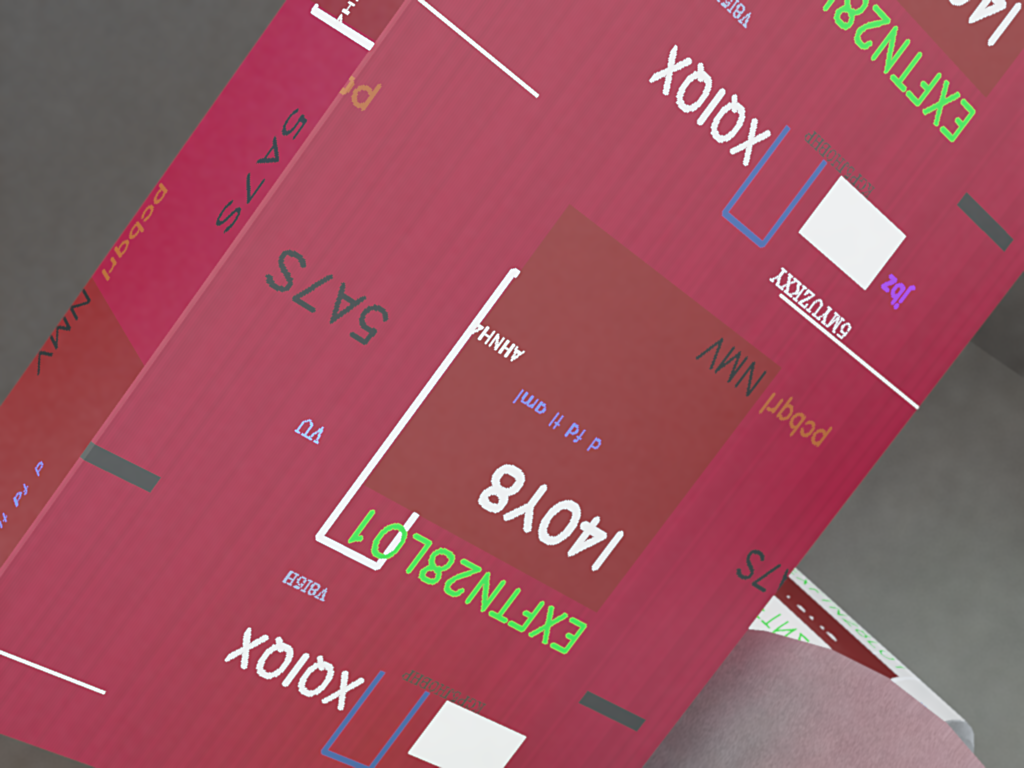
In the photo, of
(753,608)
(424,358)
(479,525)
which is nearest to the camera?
(424,358)

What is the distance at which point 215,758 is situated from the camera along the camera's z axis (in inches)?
14.62

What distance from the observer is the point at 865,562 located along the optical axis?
669mm

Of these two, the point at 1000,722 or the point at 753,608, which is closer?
the point at 753,608

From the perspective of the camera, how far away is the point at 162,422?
0.329m

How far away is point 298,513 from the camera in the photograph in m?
0.353

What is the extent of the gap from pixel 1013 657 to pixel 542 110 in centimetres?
38.9

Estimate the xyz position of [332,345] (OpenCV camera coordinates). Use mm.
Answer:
(-40, -9, 339)

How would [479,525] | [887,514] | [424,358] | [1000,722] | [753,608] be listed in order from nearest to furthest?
[424,358]
[479,525]
[753,608]
[1000,722]
[887,514]

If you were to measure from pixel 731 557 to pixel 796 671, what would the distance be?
5.1 cm

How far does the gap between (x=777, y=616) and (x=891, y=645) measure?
91 mm

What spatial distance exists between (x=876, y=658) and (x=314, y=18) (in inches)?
13.26

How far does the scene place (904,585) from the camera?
65.7 cm

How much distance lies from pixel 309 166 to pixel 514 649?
0.146 meters

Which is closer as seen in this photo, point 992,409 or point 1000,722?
point 1000,722

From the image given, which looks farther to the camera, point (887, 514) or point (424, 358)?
point (887, 514)

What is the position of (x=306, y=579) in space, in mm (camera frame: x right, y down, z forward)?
(-49, 46, 362)

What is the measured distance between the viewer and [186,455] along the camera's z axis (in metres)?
0.335

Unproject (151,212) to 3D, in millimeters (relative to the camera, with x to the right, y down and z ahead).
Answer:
(-85, -40, 359)

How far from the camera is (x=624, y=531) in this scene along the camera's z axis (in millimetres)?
399

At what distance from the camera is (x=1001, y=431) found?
0.701m

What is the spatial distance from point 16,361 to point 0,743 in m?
0.452

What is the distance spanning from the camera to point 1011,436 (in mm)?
699
